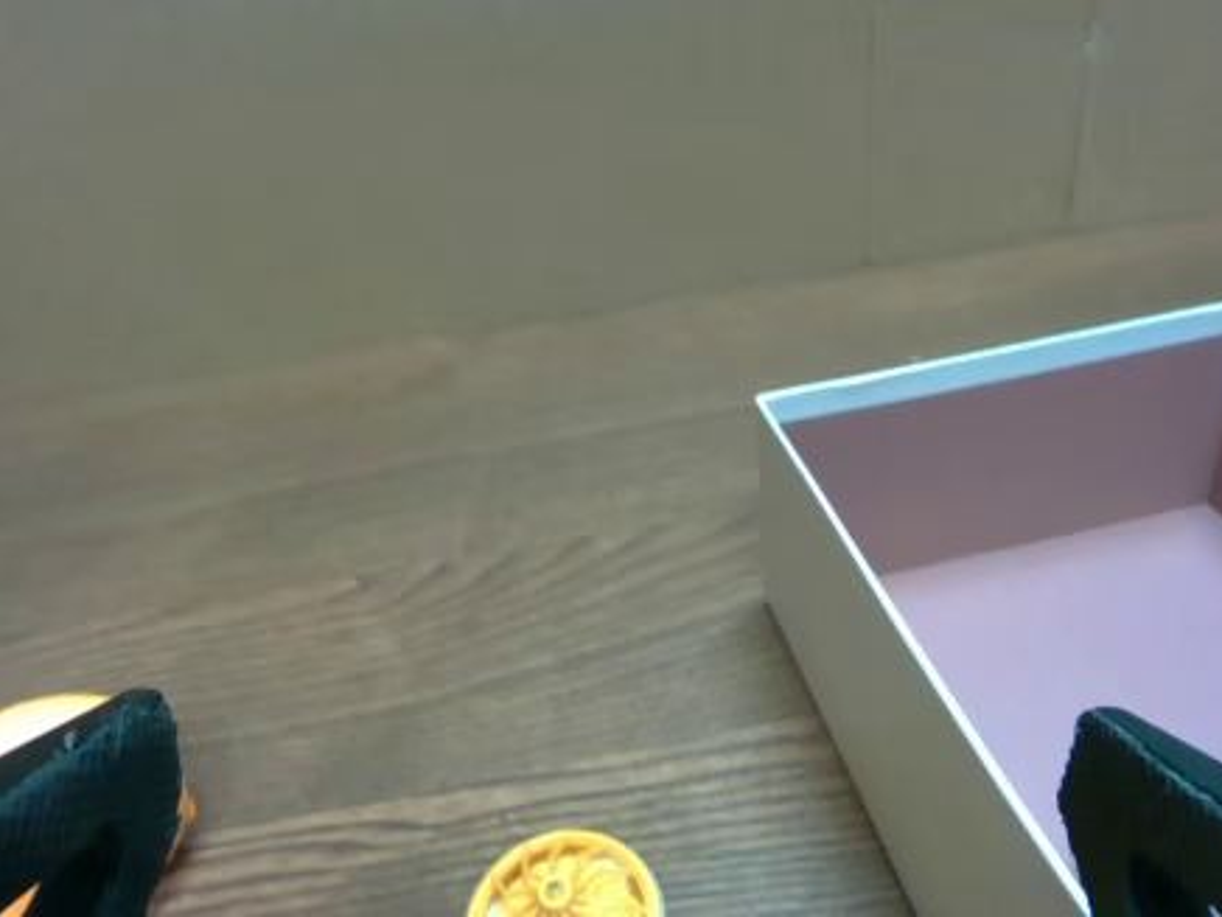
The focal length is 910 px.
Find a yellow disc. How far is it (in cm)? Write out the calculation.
Pixel: (573, 873)
Edges: (489, 873), (651, 873)
Span in the image = 651 - 489 = 162 px
Actual span ≈ 4.4 cm
Distance from the camera = focal length × actual span / span in the image = 910 × 4.4 / 162 = 24.7 cm
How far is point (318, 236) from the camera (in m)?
0.569
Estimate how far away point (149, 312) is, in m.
0.580
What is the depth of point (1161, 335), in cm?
31.9
